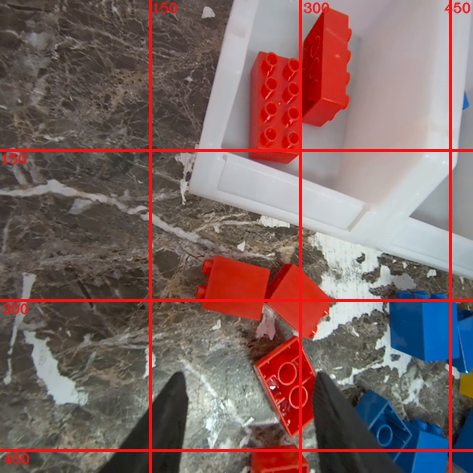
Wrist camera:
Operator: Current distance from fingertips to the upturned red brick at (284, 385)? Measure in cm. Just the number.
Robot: 8.9
